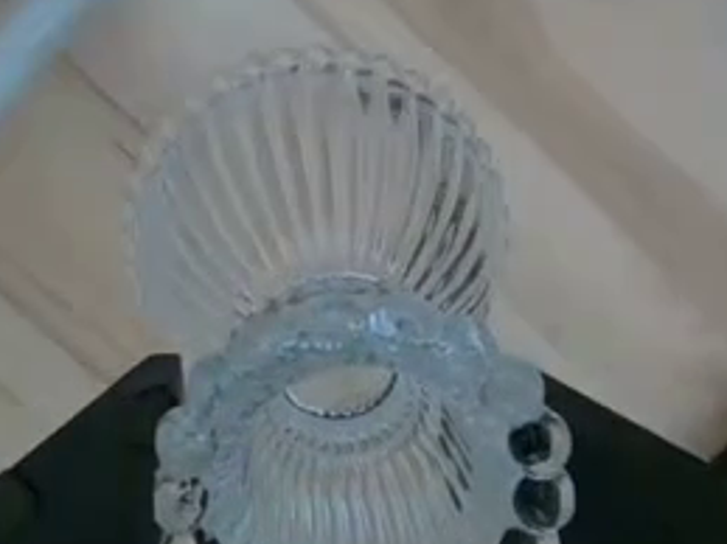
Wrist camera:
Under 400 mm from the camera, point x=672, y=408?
Yes
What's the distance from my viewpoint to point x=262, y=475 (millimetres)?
About 89 mm.
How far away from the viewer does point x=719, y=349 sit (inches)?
It's 12.5 in away.
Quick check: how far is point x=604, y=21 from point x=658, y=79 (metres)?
It's about 0.025 m.
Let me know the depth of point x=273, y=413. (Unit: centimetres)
Around 9.0 cm.
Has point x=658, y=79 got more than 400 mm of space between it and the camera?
No
